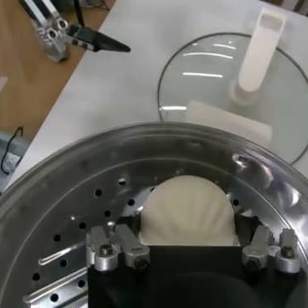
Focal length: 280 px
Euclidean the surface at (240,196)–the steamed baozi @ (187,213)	60 millimetres.
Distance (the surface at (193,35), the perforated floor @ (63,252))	451 millimetres.
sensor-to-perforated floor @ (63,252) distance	255 millimetres.
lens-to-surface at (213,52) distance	518 millimetres.
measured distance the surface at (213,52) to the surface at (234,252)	446 millimetres.
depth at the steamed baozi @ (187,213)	229 millimetres.
